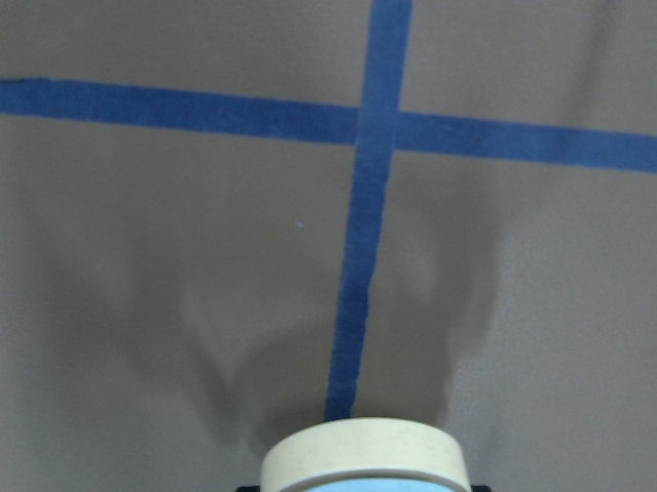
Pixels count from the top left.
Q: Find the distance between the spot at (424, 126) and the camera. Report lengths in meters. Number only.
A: 0.126
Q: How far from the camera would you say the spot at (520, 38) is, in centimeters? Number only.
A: 11.6
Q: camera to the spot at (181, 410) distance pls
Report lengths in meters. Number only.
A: 0.161
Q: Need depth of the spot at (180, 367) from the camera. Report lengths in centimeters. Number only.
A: 15.4
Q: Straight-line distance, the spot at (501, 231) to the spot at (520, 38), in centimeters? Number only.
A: 5.1
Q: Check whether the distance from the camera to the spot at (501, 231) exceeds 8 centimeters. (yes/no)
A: yes
